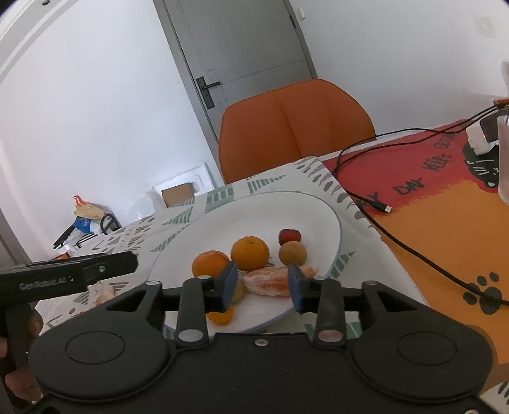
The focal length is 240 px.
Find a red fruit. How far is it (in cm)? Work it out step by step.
Position in the image: (287, 235)
Edge pixels: (278, 238), (300, 233)
Apparent size = sqrt((300 - 278)**2 + (238 - 233)**2) = 23 px
True size ~ 2.3 cm
Distance = focal length * true size / apparent size = 240 * 2.3 / 23 = 24.0 cm
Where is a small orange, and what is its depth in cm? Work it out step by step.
Position in the image: (250, 252)
Edge pixels: (231, 257), (268, 249)
Apparent size = sqrt((268 - 231)**2 + (257 - 249)**2) = 38 px
True size ~ 3.7 cm
Distance = focal length * true size / apparent size = 240 * 3.7 / 38 = 23.4 cm
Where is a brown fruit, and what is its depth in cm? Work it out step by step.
Position in the image: (292, 252)
Edge pixels: (279, 253), (307, 253)
Apparent size = 307 - 279 = 28 px
True size ~ 2.6 cm
Distance = focal length * true size / apparent size = 240 * 2.6 / 28 = 22.3 cm
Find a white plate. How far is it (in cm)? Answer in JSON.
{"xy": [260, 216], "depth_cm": 29.8}
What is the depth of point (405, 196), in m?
0.271
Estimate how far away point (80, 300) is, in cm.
29.4
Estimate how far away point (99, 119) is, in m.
1.394
